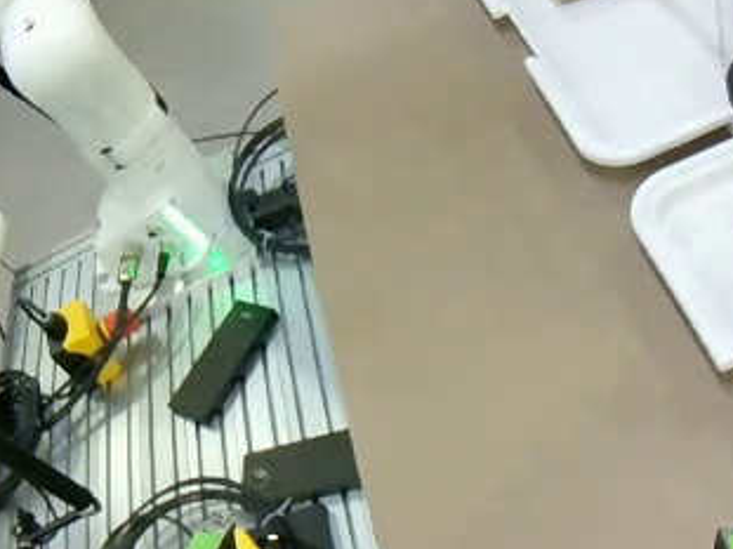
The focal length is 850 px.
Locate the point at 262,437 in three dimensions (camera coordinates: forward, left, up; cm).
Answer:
(84.8, 10.6, -16.3)

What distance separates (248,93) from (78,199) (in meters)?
0.69

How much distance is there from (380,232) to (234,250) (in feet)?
1.07

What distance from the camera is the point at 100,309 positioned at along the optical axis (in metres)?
1.05

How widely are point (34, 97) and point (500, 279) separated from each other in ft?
1.74

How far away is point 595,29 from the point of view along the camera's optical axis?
31.51 inches

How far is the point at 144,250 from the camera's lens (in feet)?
3.31

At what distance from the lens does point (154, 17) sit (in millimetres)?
3348

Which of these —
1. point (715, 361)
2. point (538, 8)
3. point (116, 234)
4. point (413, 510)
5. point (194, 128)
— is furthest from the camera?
point (194, 128)

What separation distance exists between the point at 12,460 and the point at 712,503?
0.57 m

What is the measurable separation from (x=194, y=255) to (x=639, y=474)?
65.5 cm

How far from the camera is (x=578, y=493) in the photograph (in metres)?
0.52

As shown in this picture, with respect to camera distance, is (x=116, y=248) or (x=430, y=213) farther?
(x=116, y=248)

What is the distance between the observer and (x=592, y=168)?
694mm

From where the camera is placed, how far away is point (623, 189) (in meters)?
0.67

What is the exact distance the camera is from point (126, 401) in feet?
3.14

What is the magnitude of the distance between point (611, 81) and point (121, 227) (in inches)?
23.28

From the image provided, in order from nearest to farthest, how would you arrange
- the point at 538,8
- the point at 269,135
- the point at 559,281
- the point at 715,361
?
the point at 715,361
the point at 559,281
the point at 538,8
the point at 269,135

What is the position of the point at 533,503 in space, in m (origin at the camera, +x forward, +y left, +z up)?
(0.530, -0.107, -0.147)

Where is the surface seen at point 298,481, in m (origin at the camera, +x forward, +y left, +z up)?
(0.782, 0.065, -0.193)

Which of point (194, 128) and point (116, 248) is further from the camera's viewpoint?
point (194, 128)

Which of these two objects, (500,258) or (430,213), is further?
(430,213)

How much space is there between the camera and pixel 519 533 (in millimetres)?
520
